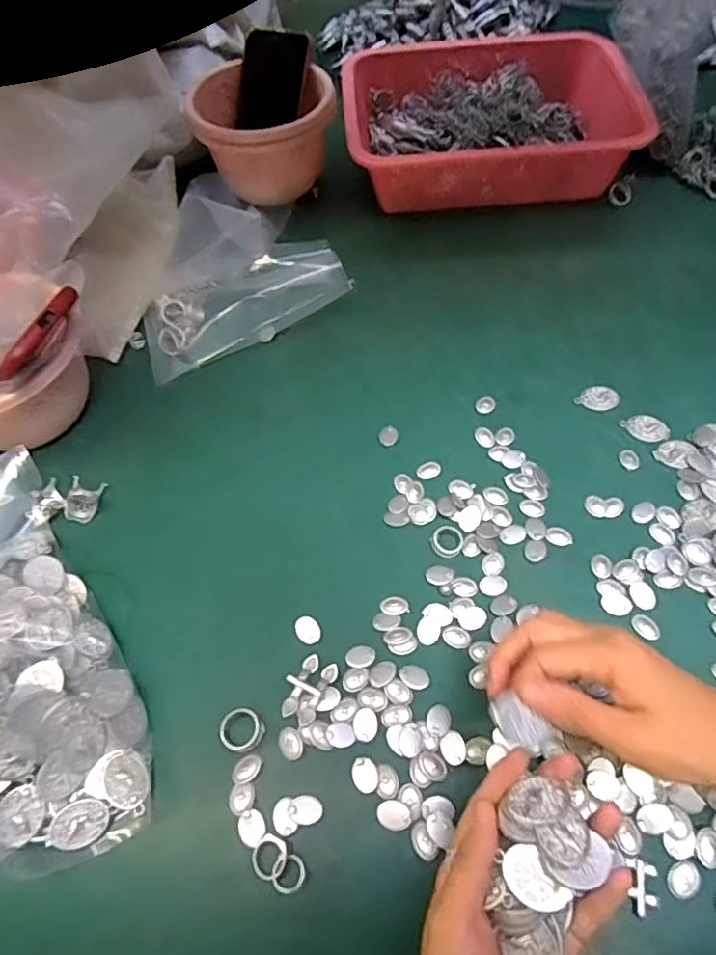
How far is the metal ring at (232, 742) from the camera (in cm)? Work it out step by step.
Opposite edges: (241, 707), (241, 754)
True size across the line of sight ≈ 3.0 cm
Size in pixels = 754 − 707 = 47 px
Focal length ≈ 590 px
Depth = focal length × true size / size in pixels = 590 × 3.0 / 47 = 37.7 cm
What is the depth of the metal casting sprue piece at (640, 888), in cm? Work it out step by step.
Opposite edges: (638, 858), (642, 918)
True size across the line of sight ≈ 3.2 cm
Size in pixels = √((642 − 638)² + (918 − 858)²) = 60 px
Depth = focal length × true size / size in pixels = 590 × 3.2 / 60 = 31.5 cm
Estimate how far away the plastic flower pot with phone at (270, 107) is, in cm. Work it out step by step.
Opposite edges: (261, 30), (261, 208)
True size across the line of sight ≈ 19.0 cm
Size in pixels = 208 − 30 = 178 px
Depth = focal length × true size / size in pixels = 590 × 19.0 / 178 = 63.0 cm
